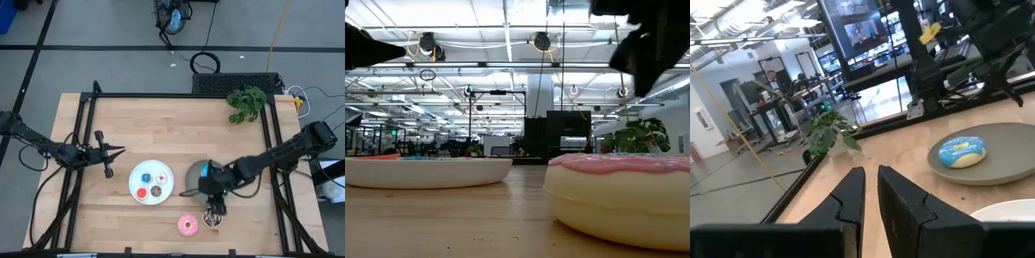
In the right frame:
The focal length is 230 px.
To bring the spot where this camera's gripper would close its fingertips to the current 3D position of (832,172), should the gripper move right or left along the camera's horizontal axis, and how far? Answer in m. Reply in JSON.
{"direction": "left", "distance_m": 0.082}

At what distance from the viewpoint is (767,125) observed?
12.521ft

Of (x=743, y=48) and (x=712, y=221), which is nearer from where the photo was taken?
(x=712, y=221)

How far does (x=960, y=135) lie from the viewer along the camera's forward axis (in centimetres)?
51.4

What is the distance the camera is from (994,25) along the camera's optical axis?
0.334 m

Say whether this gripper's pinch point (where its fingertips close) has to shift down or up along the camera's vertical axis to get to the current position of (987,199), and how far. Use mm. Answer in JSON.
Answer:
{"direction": "down", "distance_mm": 80}

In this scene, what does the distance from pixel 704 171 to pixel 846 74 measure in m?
3.875

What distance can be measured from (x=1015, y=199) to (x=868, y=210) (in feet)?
0.721

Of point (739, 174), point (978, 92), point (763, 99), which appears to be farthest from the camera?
point (763, 99)

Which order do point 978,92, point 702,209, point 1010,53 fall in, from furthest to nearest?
point 702,209 → point 978,92 → point 1010,53

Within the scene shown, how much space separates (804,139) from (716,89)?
6.357 feet

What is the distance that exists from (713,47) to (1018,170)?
478.8cm

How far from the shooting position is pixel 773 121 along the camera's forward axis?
12.596 ft

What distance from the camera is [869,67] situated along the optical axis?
1197 mm

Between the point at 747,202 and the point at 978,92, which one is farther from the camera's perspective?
the point at 747,202

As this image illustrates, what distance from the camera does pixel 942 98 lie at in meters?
0.712

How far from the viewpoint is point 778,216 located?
1.645 feet

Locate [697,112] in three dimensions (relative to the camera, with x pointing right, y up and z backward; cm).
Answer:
(-309.3, 30.3, -413.4)

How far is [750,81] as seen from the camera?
407.5 cm

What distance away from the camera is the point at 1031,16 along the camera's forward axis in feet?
1.107

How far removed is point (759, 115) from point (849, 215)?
4180 mm

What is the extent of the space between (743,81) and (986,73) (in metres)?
4.513

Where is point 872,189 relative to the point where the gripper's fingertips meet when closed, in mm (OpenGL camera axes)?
(16, -102, -359)

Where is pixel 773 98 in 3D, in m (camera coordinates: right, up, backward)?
(-1.517, 0.520, -3.877)

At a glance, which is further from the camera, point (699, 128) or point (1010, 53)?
point (699, 128)

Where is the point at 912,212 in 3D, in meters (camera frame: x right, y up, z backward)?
(0.013, -0.023, -0.064)

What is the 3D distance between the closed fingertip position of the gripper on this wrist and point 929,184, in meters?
0.336
